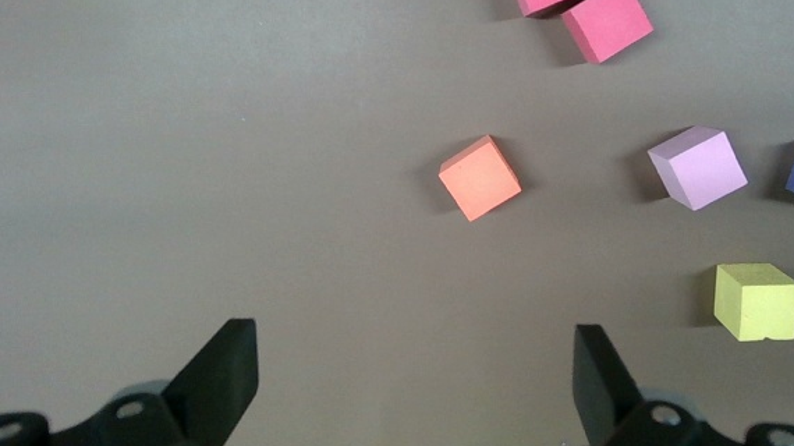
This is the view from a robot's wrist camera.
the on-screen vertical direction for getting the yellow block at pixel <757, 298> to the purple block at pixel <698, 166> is up
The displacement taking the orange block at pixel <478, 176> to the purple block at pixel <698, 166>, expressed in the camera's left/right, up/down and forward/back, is 21.7 centimetres to the right, 1.0 centimetres up and 1.1 centimetres back.
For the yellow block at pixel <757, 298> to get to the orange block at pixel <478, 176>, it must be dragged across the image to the left.
